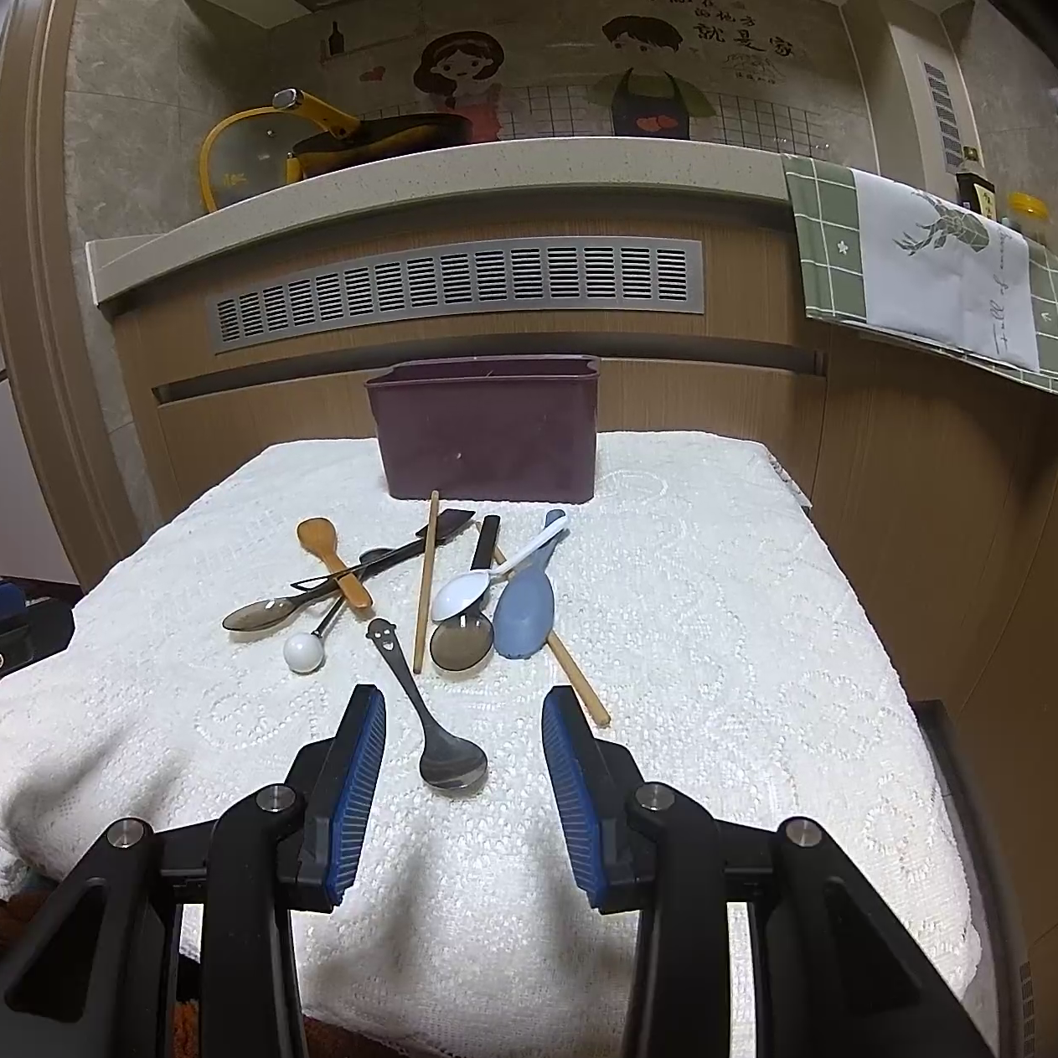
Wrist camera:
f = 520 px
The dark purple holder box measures 17.6 cm across.
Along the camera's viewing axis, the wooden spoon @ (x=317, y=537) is 38.1 cm out.
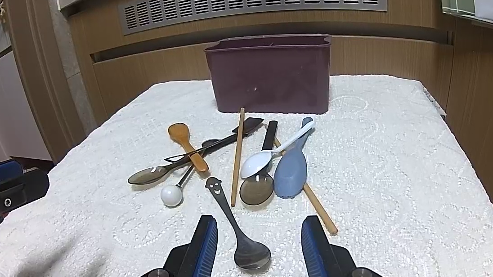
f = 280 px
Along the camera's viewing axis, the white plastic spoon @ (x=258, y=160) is 28.9 cm out.
